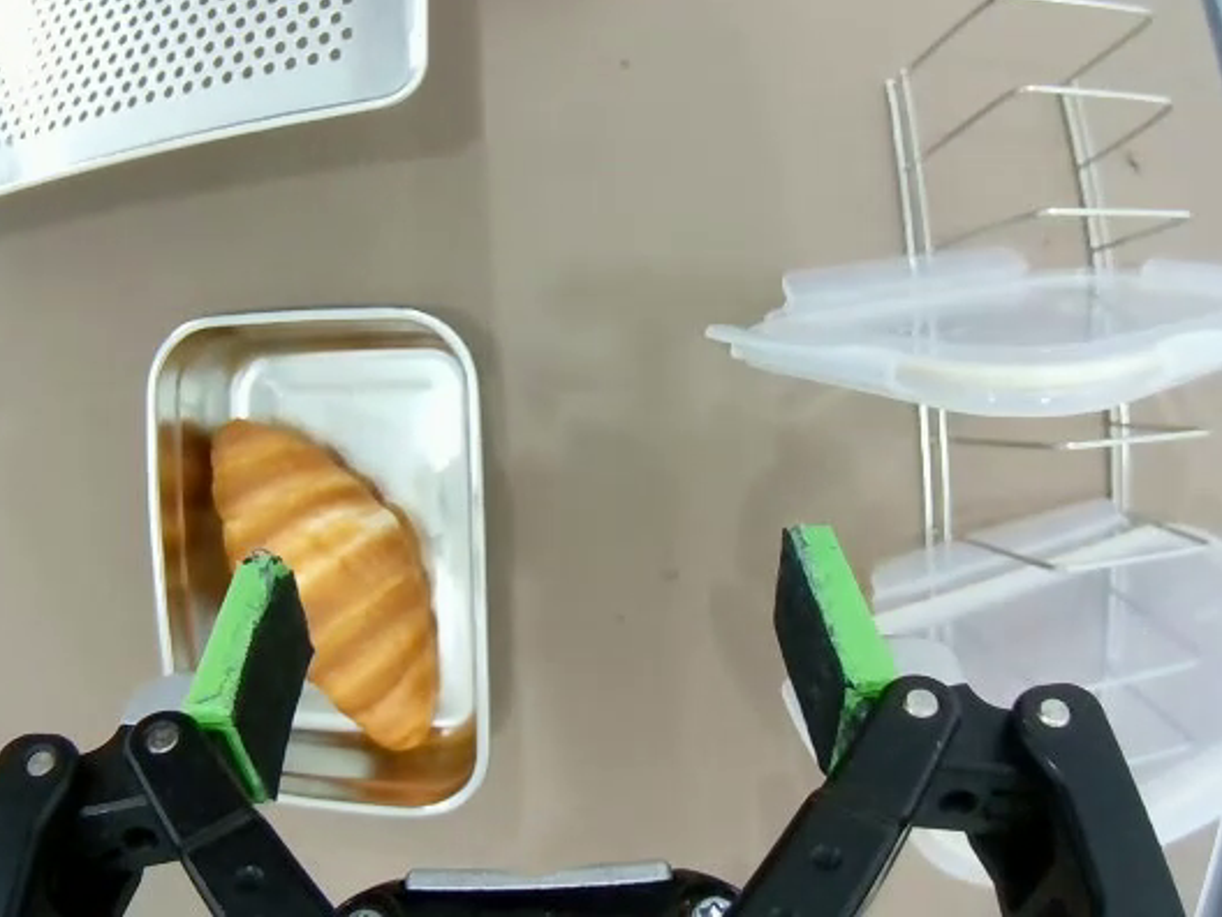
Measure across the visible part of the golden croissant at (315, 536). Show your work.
True size ≈ 14.0 cm
Edge pixels: (238, 422), (434, 711)
Size in pixels = √((434 − 238)² + (711 − 422)²) = 349 px
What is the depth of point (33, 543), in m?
0.353
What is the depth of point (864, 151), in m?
0.325
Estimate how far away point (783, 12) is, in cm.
32.9
